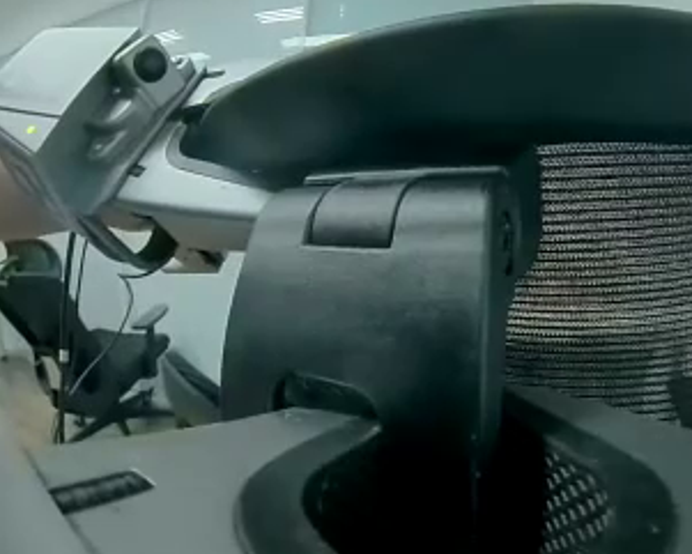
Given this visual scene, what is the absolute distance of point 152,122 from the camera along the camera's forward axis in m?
0.182

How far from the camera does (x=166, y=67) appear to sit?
0.175 metres

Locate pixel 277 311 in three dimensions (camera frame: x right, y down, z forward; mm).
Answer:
(-17, 8, 90)

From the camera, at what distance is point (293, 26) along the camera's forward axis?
1.426m

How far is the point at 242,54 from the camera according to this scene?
1529mm

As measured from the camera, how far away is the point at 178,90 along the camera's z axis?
0.185 m

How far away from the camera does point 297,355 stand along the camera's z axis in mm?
87

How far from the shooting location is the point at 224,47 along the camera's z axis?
1.555 meters

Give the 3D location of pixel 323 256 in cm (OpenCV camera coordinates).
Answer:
(-0.6, -0.5, 8.7)

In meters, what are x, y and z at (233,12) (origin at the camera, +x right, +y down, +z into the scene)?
(-0.666, -1.265, 1.507)

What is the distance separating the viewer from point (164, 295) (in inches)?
74.10

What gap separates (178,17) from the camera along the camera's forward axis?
63.47 inches
